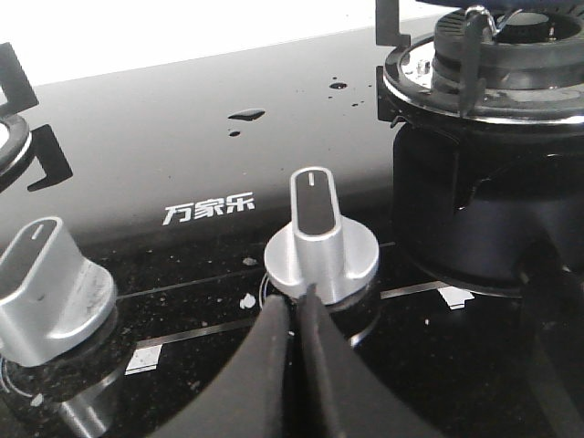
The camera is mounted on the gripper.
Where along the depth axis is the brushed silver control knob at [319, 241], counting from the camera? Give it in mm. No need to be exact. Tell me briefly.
About 136 mm from the camera.
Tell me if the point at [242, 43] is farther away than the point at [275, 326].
yes
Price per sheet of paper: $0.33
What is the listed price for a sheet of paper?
$0.33
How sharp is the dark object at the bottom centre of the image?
Blurry and out of focus
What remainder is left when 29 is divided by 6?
The remainder is 5.
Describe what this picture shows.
A close view of a glossy black gas stove with silver control knobs, white Chinese lettering and parts of its burners, with a dark blurry shape at the bottom.
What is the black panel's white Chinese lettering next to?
The lettering is between the two silver knobs, just left of the one near the middle.
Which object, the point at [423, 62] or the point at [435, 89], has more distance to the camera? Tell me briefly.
The point at [423, 62] sits farther back.
